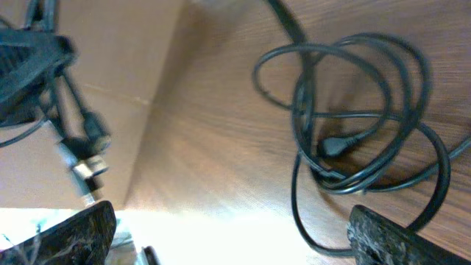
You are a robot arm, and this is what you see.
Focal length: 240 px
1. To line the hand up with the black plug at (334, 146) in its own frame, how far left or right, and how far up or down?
Right: 9.9 cm, down: 3.9 cm
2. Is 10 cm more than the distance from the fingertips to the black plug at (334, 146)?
No
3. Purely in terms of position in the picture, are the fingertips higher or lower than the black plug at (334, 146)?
Lower
